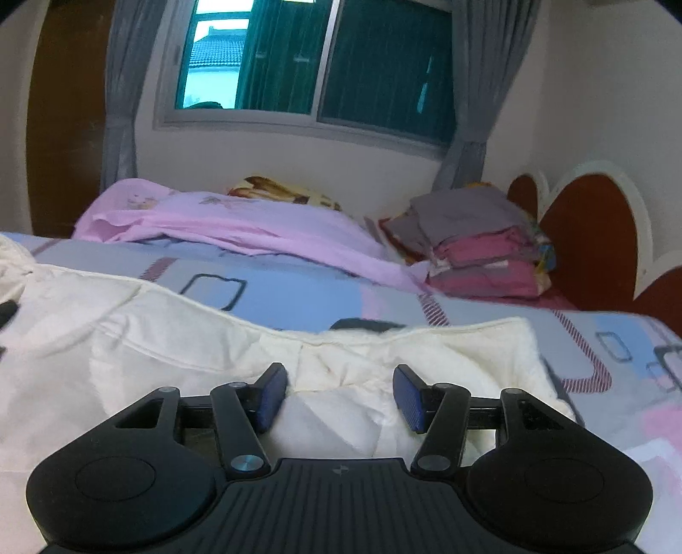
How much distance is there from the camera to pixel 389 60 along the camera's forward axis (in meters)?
1.300

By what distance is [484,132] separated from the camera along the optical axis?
1.395 m

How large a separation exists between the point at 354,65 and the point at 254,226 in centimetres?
135.0

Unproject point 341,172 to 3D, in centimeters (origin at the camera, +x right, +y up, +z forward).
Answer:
(-0.5, 61.7, 152.8)

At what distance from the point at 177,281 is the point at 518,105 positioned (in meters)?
1.876

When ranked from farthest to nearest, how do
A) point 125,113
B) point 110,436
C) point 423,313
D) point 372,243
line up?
point 125,113 > point 372,243 > point 423,313 > point 110,436

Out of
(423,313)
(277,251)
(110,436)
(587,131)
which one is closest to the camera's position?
(110,436)

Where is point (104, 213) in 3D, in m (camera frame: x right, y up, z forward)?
(-0.431, 0.147, 0.445)

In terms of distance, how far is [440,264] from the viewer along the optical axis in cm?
106.7

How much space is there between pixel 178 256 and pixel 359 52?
151.9cm

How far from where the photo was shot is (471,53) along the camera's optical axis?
3.787 ft

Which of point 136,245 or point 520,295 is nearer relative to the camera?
point 136,245

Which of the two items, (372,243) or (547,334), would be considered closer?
(547,334)

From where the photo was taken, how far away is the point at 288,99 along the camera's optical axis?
138.5 centimetres

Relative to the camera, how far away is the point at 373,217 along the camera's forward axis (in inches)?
64.19

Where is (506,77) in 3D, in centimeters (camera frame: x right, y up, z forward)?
(87.3, 115.6, 123.2)

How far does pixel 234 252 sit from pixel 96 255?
0.222 meters

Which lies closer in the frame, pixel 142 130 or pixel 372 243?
pixel 372 243

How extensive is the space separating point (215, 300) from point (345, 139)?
4.670ft

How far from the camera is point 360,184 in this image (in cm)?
155.7

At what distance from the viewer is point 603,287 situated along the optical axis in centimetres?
87.3

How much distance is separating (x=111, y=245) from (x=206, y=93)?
1.442 meters

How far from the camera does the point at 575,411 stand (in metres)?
0.228
